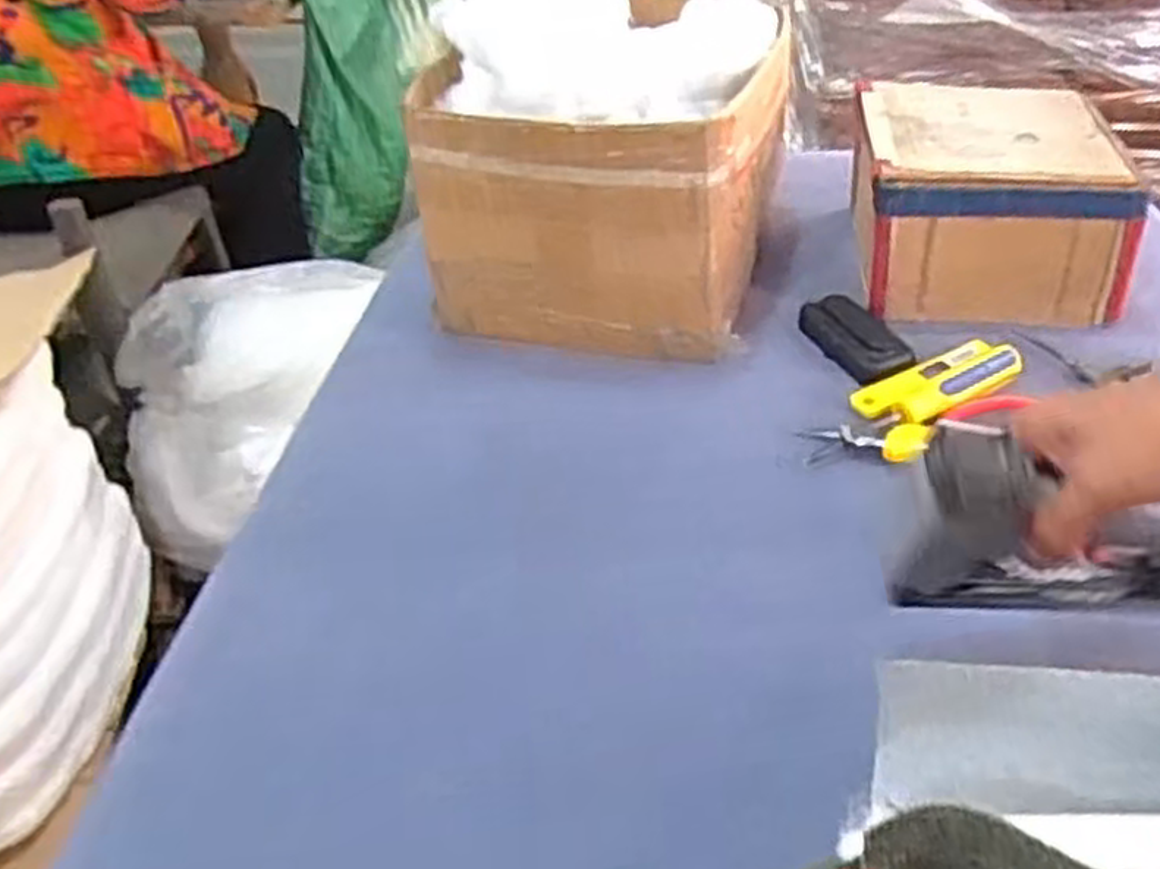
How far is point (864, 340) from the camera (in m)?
0.84
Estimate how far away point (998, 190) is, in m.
0.87
